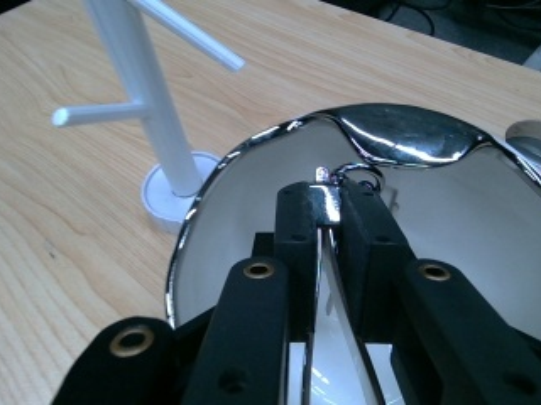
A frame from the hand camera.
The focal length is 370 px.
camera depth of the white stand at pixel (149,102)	0.18 meters
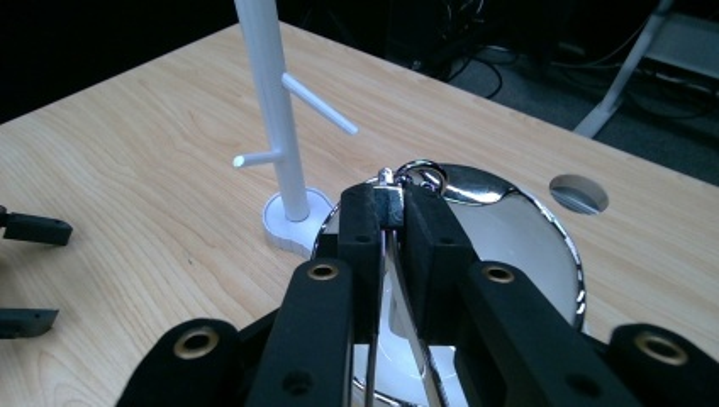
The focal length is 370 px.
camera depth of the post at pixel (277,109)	0.22 meters
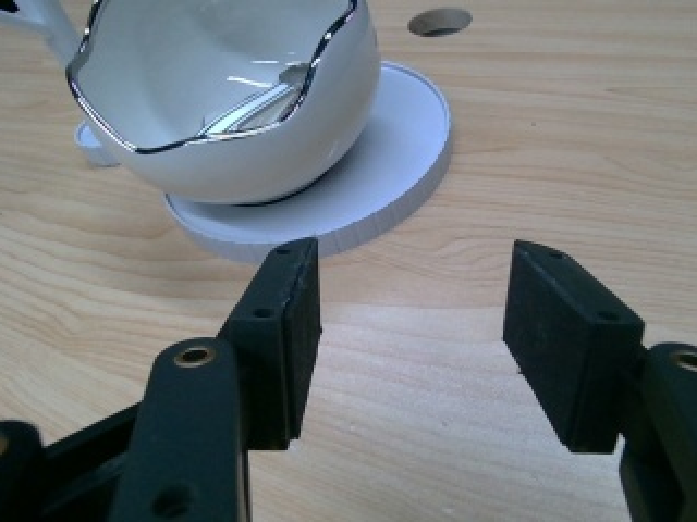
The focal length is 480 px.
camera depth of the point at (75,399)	0.21 meters
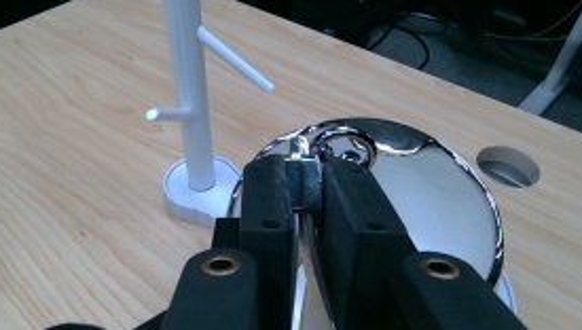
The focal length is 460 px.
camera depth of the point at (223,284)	0.07 meters
